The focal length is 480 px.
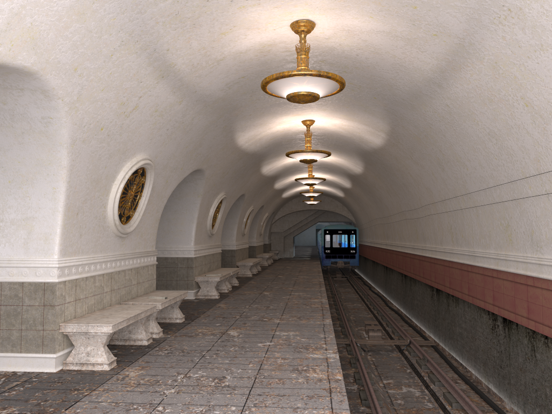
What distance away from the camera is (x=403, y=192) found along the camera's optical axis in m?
12.6

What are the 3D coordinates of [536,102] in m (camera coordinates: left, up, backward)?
(-2.61, 1.05, -4.79)

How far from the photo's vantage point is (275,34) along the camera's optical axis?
5.95 m

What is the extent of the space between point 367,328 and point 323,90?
851 centimetres

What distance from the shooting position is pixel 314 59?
6847 mm

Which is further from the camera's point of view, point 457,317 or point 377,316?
point 377,316

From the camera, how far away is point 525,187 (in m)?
5.87

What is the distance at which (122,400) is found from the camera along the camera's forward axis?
432cm

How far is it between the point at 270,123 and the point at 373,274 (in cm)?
1468

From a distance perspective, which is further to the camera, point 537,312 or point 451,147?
point 451,147

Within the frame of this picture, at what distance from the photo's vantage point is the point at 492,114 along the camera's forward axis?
5751mm

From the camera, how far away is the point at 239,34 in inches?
225

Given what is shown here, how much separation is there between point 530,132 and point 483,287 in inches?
133

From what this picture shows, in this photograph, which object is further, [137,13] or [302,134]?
[302,134]

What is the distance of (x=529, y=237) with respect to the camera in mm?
6057

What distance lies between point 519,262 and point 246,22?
468 cm

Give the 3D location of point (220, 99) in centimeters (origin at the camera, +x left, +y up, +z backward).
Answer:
(88, 169, -752)

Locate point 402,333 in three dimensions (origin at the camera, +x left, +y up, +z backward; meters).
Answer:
(-3.07, -3.07, -11.57)

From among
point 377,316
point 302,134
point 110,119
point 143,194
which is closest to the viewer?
point 110,119

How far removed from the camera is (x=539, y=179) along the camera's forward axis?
5.49 m

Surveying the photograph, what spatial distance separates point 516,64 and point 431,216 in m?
6.50

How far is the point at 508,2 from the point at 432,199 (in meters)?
6.64

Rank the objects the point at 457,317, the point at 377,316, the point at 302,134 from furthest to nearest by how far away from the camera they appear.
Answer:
the point at 377,316 > the point at 302,134 > the point at 457,317
